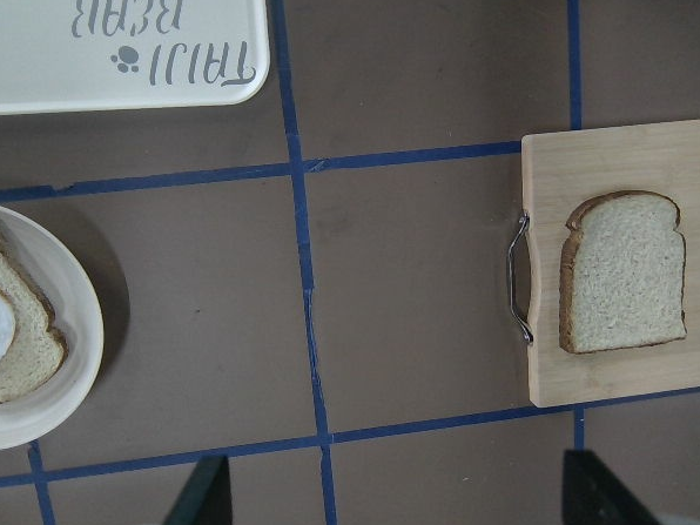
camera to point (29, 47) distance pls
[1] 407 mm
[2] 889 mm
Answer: [1] 407 mm
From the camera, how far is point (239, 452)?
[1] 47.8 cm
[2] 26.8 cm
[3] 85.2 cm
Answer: [1] 47.8 cm
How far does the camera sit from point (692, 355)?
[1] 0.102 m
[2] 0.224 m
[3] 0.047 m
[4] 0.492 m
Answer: [4] 0.492 m
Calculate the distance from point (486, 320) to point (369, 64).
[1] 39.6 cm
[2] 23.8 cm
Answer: [2] 23.8 cm
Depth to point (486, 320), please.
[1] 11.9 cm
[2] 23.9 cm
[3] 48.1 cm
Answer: [3] 48.1 cm
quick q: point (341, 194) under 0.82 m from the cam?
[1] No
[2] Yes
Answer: [2] Yes
